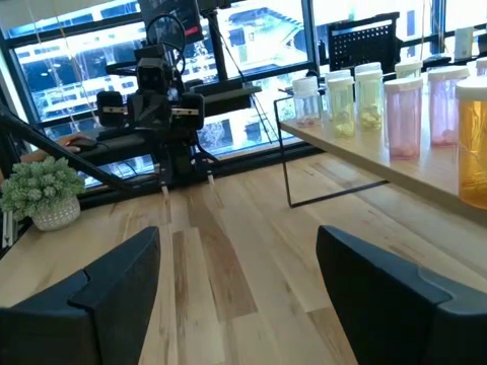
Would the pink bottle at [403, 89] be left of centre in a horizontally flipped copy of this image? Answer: Yes.
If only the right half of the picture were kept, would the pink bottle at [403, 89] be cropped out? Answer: No.
